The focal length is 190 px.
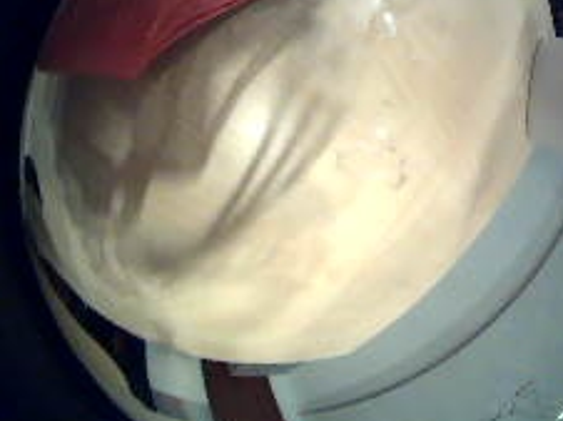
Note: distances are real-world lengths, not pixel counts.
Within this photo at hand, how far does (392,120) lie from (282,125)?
6.1cm

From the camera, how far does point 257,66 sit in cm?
6.6

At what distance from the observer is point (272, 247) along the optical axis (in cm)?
12.7

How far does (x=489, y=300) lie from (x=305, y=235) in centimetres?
76.3

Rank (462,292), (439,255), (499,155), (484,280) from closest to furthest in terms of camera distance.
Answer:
1. (499,155)
2. (439,255)
3. (484,280)
4. (462,292)

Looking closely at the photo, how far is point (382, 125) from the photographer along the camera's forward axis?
8.3 centimetres

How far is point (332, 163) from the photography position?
0.312ft

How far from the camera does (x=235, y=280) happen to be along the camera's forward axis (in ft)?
0.471

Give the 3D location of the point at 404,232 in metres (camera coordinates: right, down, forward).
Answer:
(0.105, 0.025, 0.142)

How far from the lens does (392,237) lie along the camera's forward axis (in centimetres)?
14.2

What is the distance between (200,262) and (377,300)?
205 millimetres

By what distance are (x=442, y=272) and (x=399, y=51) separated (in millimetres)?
329

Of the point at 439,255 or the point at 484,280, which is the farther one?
the point at 484,280

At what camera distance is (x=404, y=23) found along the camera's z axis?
0.048 m

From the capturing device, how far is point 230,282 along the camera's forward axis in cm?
14.5

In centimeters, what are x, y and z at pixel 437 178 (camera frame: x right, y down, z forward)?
(12.0, -2.0, 11.1)

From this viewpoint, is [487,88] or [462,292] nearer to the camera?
[487,88]

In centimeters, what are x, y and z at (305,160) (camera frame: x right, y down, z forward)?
(1.1, -2.5, 9.3)

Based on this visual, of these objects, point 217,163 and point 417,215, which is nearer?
point 217,163

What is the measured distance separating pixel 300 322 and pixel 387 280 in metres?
0.108

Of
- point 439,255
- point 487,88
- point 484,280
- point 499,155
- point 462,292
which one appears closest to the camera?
point 487,88

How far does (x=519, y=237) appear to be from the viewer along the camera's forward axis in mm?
293

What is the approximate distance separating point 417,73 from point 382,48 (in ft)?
0.091
